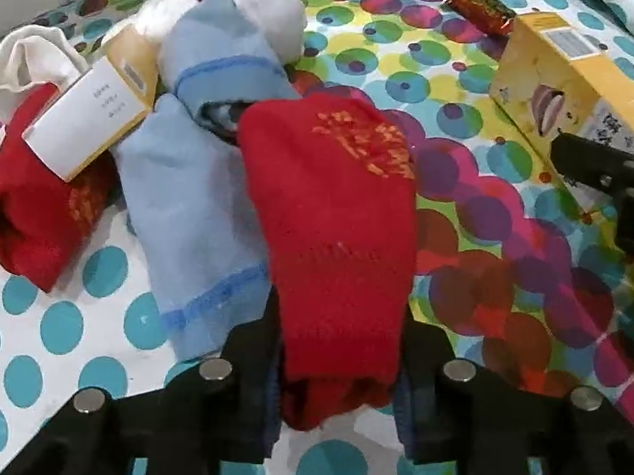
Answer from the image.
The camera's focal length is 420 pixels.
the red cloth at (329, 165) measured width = 1.4 inches
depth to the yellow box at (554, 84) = 6.5 inches
